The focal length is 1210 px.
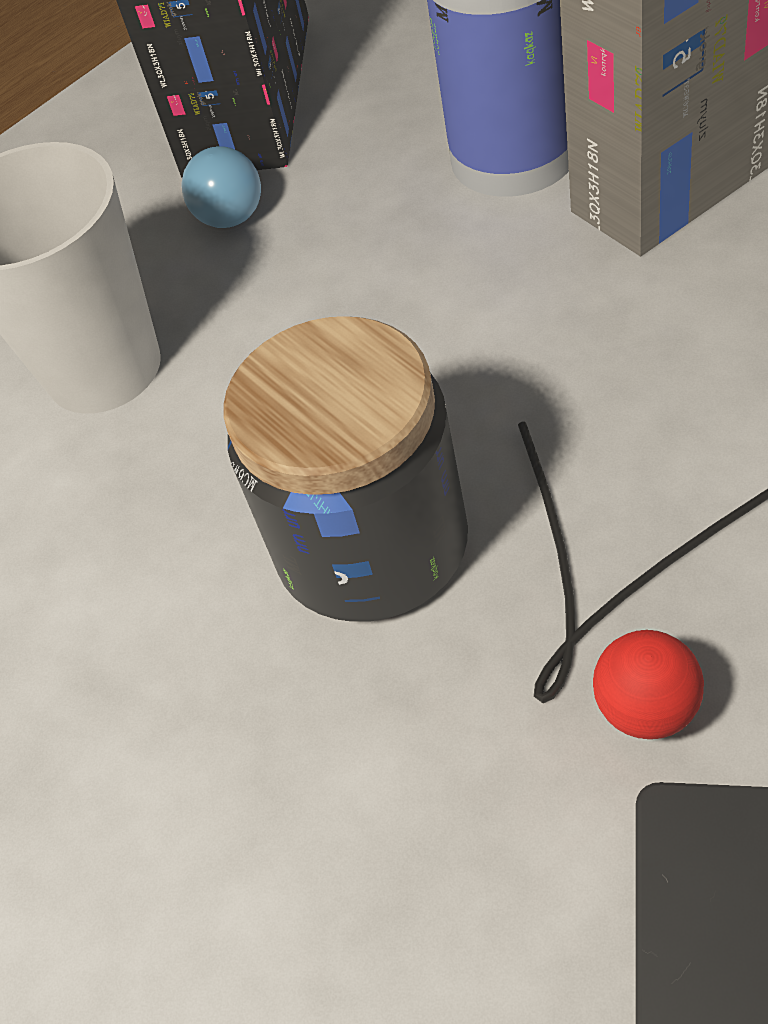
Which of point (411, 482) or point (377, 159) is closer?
point (411, 482)

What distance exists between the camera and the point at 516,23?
56.7 centimetres

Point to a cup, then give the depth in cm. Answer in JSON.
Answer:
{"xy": [74, 285], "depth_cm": 52.9}

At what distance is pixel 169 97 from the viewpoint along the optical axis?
0.659 metres

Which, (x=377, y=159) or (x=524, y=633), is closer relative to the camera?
(x=524, y=633)

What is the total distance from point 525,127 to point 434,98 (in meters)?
0.116

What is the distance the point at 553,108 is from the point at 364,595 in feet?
0.941

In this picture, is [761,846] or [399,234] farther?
[399,234]

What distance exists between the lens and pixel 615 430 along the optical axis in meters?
0.542

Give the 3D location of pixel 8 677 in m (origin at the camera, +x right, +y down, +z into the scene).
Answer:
(-0.160, 0.071, 0.517)

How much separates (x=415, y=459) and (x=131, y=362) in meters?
0.205

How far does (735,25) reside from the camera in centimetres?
54.0

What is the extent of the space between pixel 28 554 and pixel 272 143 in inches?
10.95

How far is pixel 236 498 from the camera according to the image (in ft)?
1.819

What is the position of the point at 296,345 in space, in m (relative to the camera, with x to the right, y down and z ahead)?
(-0.033, -0.064, 0.462)

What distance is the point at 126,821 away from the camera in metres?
0.468

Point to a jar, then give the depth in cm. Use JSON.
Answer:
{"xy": [348, 466], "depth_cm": 42.3}

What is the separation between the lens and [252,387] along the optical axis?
1.484 feet

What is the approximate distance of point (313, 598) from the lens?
1.615 ft
